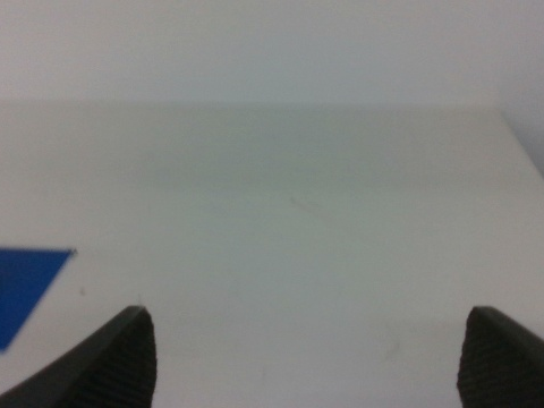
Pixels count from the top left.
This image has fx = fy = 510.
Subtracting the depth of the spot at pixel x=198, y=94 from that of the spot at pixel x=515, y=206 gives -20.5 cm.
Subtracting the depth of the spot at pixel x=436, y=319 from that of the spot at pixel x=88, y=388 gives -25.4 cm.
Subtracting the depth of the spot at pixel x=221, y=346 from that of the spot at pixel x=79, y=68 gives 31.7 cm.
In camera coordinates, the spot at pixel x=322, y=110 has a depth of 60.1 cm.
